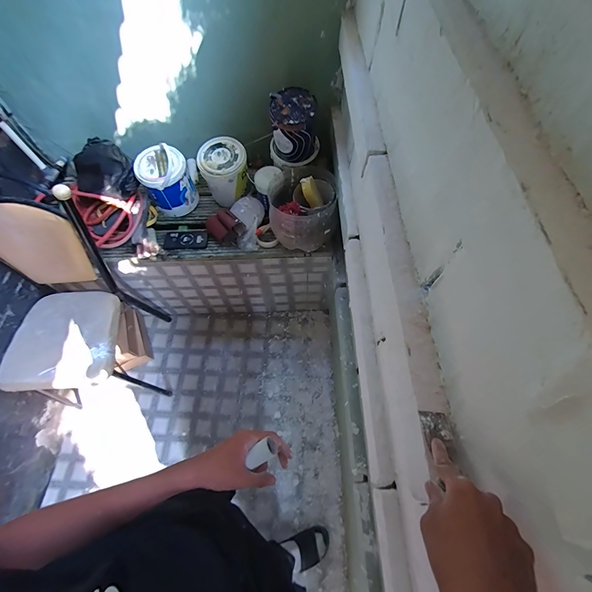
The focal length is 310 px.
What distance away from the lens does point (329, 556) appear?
122.1cm

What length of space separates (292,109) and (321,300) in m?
0.851

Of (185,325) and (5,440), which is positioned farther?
(185,325)

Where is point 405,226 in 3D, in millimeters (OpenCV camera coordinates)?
(192, -122, 549)

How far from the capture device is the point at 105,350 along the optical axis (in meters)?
1.056

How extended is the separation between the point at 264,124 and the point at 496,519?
4.664ft

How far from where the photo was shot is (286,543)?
1.205 m

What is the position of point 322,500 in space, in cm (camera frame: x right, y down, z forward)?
(11.2, 85.3, 129.9)

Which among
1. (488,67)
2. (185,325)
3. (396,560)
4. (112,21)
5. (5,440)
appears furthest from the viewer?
(185,325)

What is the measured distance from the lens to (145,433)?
1.417 meters

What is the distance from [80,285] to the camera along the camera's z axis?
4.049 feet

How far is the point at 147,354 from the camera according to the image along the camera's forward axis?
5.030ft

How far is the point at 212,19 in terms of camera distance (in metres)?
0.900

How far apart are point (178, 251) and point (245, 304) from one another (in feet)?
1.538

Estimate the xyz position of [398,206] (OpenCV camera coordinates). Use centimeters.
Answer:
(19.4, -17.0, 58.9)

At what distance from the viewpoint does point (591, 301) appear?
0.611 ft

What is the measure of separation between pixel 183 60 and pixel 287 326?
3.759 feet

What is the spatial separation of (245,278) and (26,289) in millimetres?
816

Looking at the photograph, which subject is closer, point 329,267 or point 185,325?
point 329,267

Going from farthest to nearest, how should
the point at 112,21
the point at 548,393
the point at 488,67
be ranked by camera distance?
the point at 112,21 > the point at 488,67 > the point at 548,393

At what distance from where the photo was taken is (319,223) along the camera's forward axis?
1.030 m

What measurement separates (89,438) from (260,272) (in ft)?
3.451

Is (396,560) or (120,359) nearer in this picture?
(396,560)
